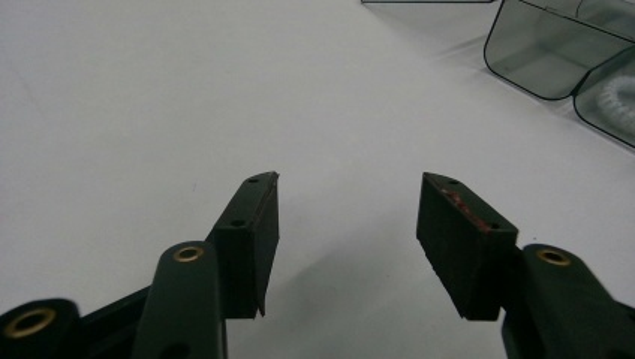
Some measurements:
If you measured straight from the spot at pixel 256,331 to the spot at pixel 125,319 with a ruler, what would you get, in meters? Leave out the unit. 0.080
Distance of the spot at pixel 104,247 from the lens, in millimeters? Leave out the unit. 143
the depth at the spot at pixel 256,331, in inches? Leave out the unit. 5.3
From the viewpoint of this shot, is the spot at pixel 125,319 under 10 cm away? Yes.
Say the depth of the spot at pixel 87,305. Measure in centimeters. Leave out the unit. 12.7
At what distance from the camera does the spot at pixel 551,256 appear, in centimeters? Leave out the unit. 6.7
